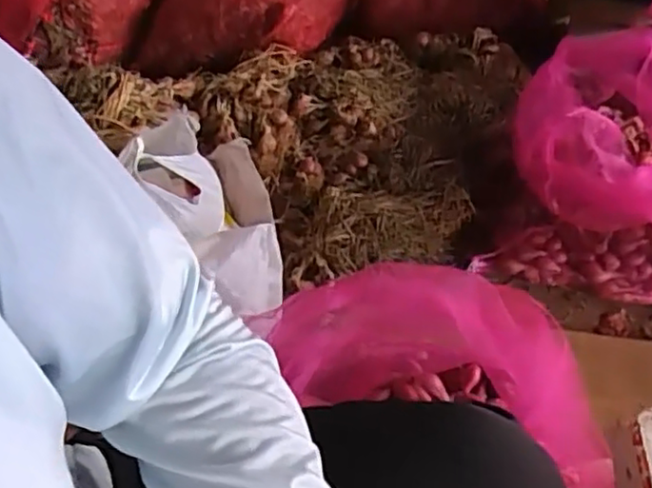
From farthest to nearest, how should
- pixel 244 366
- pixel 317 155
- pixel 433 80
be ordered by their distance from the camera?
1. pixel 433 80
2. pixel 317 155
3. pixel 244 366

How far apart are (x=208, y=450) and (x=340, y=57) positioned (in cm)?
113.8

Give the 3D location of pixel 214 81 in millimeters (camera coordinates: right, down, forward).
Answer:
(-205, -299, 1172)

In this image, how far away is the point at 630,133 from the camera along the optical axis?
107.6 cm

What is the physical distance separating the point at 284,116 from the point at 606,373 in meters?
0.665

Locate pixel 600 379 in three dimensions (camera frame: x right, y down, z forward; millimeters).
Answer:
(417, 204, 1036)

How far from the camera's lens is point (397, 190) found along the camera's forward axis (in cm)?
112.5

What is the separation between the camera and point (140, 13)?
1436mm

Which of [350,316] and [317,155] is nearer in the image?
[350,316]

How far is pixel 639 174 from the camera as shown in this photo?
911 millimetres

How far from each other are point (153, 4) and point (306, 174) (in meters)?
0.651

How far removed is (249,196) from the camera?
110.8 centimetres

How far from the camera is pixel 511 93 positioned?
1.284 meters

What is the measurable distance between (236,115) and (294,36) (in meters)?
0.279

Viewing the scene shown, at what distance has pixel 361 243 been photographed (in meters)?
1.043

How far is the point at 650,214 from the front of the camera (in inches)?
37.12

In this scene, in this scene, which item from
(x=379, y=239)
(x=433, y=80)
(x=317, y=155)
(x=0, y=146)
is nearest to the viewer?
(x=0, y=146)

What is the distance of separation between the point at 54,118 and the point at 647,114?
1.022m

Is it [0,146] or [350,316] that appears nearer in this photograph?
[0,146]

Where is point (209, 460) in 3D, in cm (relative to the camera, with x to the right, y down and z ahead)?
(-5.7, 10.6, 32.6)

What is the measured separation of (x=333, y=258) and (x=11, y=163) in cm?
83.1

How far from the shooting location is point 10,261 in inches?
9.04

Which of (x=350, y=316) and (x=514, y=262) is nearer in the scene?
(x=350, y=316)
